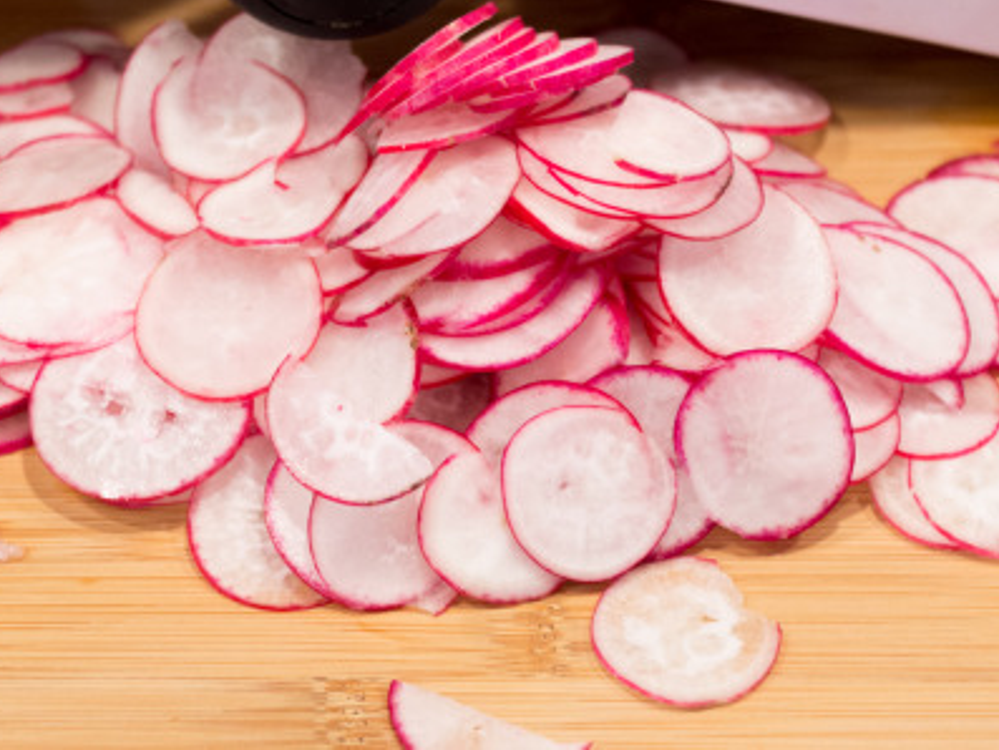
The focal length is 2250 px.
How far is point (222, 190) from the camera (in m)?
0.389
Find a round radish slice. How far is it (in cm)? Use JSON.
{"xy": [127, 426], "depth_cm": 37.1}
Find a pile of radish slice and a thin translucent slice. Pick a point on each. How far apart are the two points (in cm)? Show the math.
Pile of radish slice: at (431, 310), depth ~ 37.5 cm
Thin translucent slice: at (683, 635), depth ~ 36.0 cm
Difference across the image ~ 6.5 cm
Depth difference = 37.5 - 36.0 = 1.5 cm
Total distance = sqrt(difference across the image**2 + depth difference**2) = sqrt(6.5**2 + 1.5**2) = 6.7 cm
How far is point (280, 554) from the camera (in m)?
0.364
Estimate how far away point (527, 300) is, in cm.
37.2
